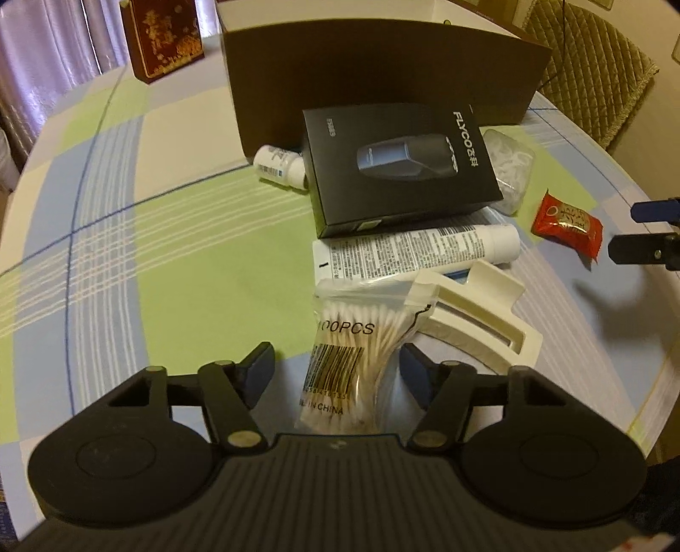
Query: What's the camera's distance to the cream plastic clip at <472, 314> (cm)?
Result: approximately 16.8 centimetres
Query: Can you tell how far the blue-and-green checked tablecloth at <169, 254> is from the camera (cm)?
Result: approximately 21.0 centimetres
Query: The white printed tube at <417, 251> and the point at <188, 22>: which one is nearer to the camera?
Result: the white printed tube at <417, 251>
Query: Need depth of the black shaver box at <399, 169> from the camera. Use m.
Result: approximately 0.188 metres
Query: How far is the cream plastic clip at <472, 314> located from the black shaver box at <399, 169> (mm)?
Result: approximately 98 millimetres
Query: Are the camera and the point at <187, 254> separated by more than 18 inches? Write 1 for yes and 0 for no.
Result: 0
